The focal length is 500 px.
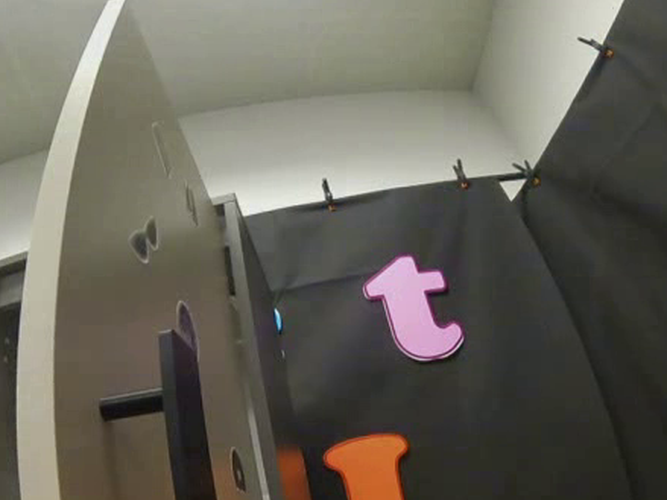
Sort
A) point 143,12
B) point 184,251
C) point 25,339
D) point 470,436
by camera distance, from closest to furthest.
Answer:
point 25,339 < point 184,251 < point 470,436 < point 143,12

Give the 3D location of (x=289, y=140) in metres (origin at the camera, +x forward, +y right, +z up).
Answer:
(1.858, -0.163, 0.488)

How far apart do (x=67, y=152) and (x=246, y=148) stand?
1.752m

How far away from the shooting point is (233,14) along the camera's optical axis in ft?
5.242

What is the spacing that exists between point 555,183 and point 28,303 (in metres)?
0.908

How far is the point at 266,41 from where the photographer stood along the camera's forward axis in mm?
1746

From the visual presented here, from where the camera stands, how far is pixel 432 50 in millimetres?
1899

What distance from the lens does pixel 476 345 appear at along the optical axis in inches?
28.37

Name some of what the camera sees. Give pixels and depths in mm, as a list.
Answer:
- door [131, 430]: 136 mm

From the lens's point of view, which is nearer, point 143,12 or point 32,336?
point 32,336

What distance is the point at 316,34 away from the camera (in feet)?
5.756

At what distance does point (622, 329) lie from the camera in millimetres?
649

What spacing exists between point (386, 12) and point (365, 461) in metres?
1.773

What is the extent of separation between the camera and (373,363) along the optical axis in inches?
28.20

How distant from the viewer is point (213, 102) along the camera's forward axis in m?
1.979

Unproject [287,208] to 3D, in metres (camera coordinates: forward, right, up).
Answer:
(0.985, -0.090, 0.096)

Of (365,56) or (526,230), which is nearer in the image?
(526,230)

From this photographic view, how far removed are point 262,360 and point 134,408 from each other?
269mm
